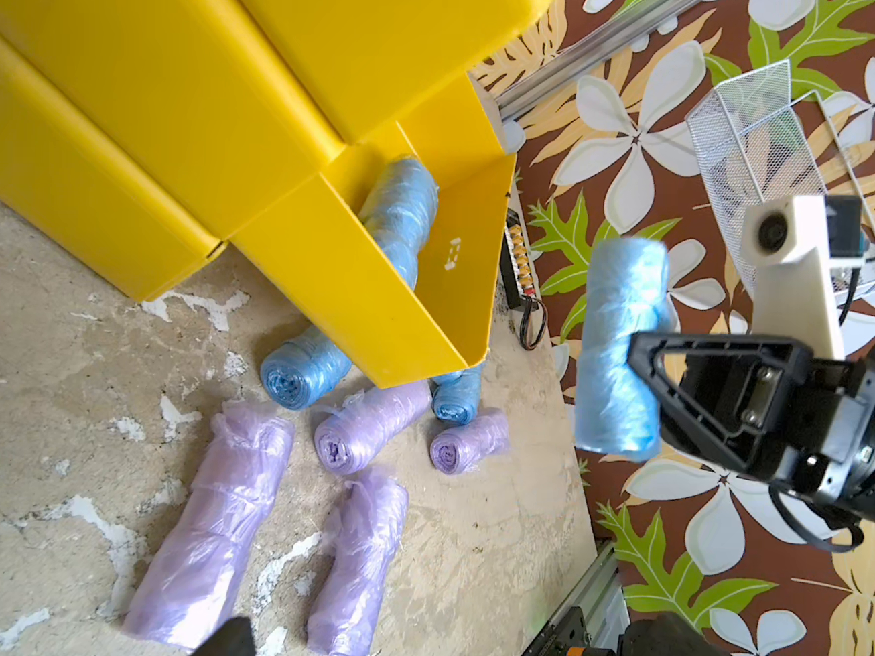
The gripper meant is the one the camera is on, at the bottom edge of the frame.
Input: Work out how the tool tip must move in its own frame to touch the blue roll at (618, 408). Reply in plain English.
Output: The TCP reaches the blue roll at (618, 408) after a tool-frame translation of 7.8 centimetres right, 2.1 centimetres down and 13.1 centimetres forward.
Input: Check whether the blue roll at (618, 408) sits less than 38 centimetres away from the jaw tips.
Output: Yes
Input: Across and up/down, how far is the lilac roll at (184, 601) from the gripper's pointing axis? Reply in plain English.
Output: Aligning the claw with the lilac roll at (184, 601) in the end effector's frame takes 11.4 centimetres left and 7.0 centimetres down.
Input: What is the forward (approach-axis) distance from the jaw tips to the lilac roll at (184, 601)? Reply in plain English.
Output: Measured along the approach axis, the fingertips are short of the lilac roll at (184, 601) by 6.7 centimetres.
